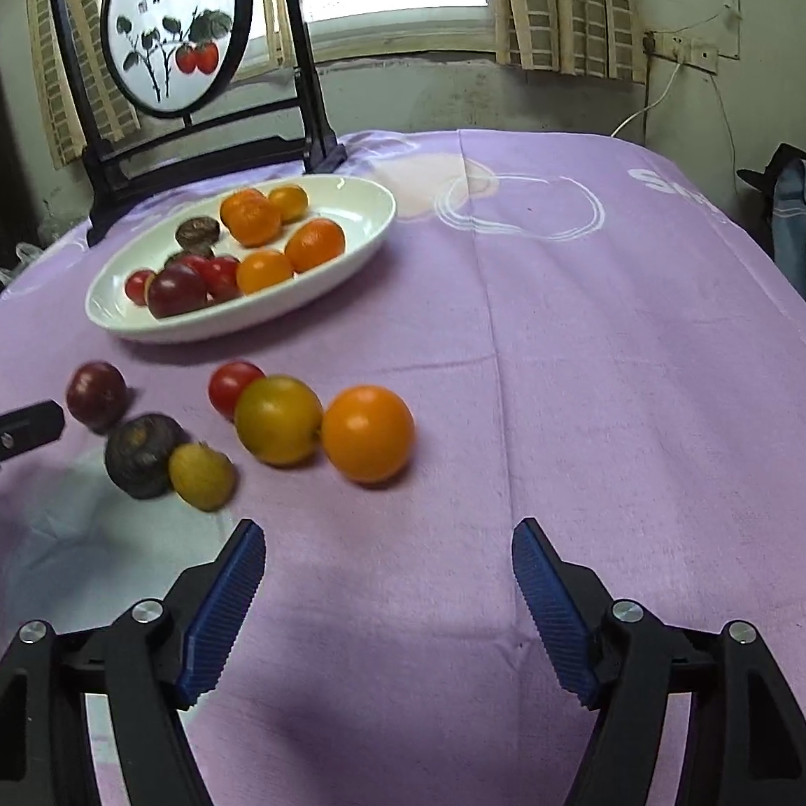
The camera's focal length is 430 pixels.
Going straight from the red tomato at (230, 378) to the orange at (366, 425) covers 8 cm.
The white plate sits 34 cm from the camera.
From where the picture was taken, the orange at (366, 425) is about 16 cm away.
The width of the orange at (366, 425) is 4 cm.
